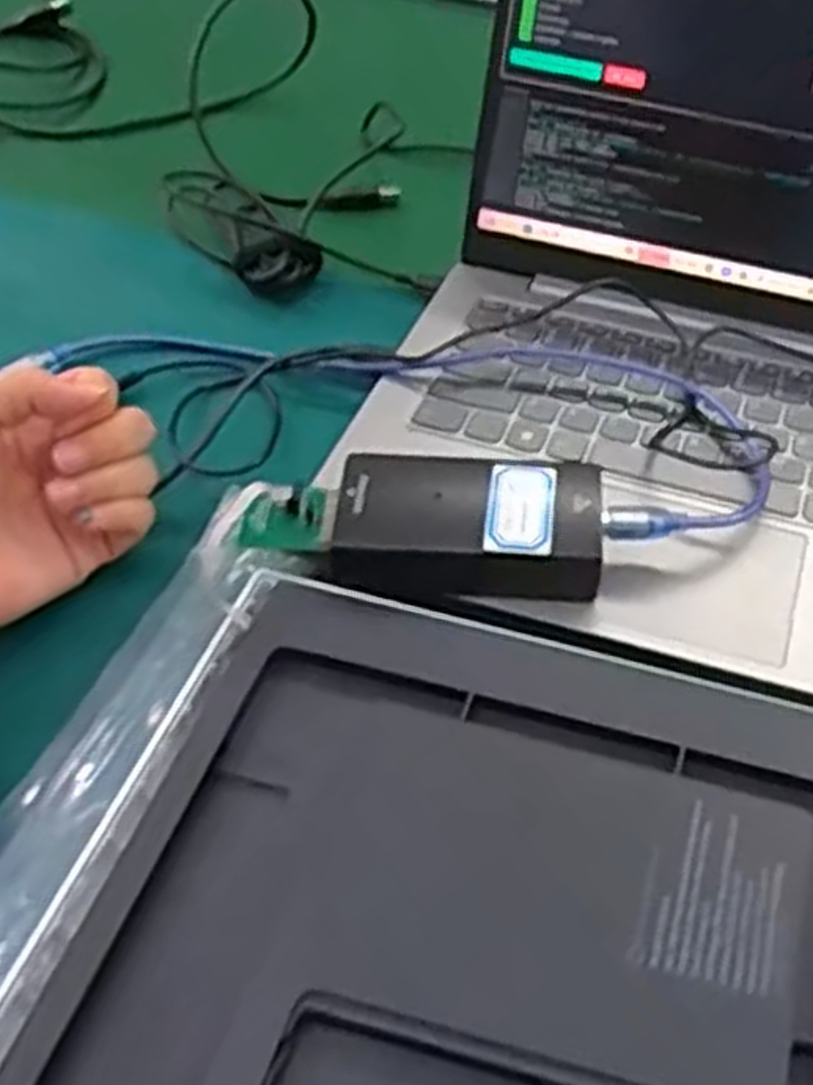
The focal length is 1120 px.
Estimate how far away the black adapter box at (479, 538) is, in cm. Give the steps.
Edge pixels: (329, 525), (602, 538)
Physical span ≈ 10.6 cm
Apparent span = sqrt((602 - 329)^2 + (538 - 525)^2) = 273 px
Distance = focal length * physical span / apparent span = 1120 * 10.6 / 273 = 43.5 cm
